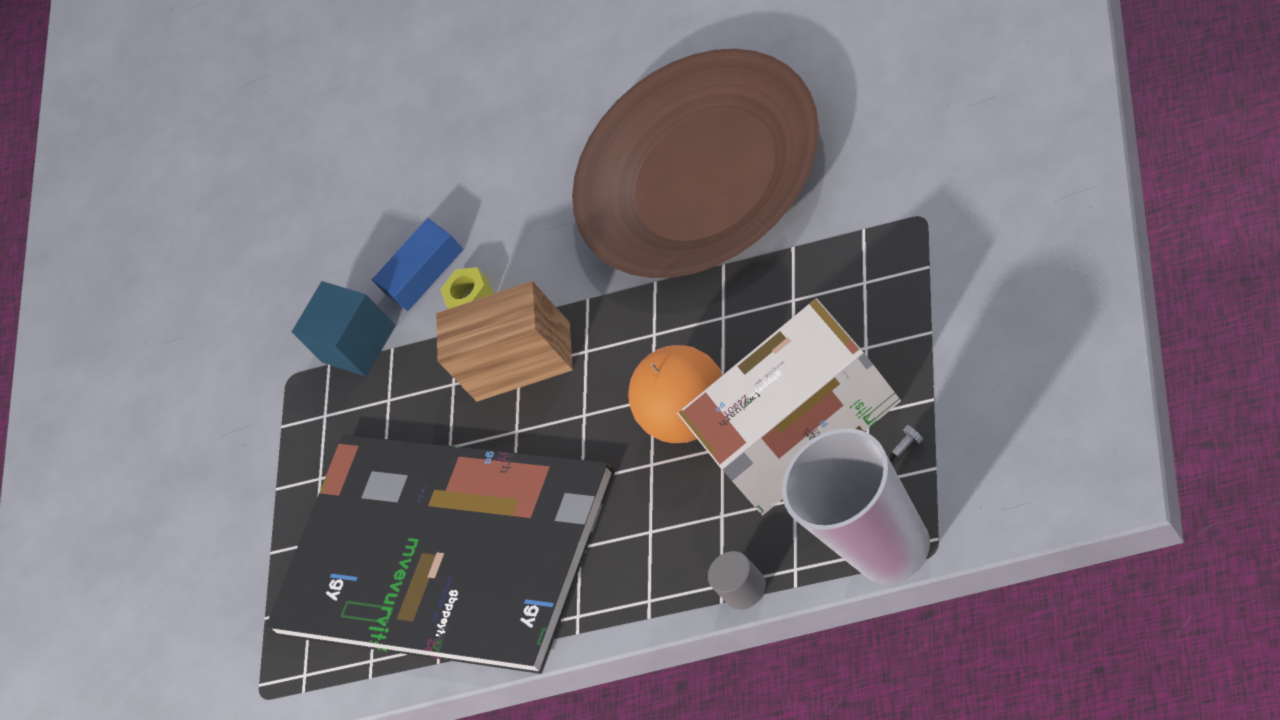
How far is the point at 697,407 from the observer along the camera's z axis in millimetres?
2315

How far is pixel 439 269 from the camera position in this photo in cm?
256.8

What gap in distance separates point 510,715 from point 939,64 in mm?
966

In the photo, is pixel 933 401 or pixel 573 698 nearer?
pixel 933 401

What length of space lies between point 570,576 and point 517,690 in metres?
0.085

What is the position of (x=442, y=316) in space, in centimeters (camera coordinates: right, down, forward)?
(-14.0, -3.1, 247.0)

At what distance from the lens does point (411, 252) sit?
2.566 meters

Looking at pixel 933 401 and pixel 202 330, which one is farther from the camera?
pixel 202 330

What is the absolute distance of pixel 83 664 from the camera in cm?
253.4

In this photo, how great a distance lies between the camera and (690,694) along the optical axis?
312.0 centimetres

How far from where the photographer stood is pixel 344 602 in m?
2.437

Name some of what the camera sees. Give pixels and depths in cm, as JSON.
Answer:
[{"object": "plate", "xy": [695, 163], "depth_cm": 251.2}, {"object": "book", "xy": [442, 551], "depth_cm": 242.1}]

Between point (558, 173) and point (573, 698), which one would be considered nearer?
point (558, 173)

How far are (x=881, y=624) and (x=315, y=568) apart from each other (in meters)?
0.753

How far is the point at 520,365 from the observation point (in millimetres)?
2461

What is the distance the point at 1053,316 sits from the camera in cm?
230.9

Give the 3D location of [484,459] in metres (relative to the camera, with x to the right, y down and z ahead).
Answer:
(-0.109, 0.070, 2.446)

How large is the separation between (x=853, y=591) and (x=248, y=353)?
1.897 ft
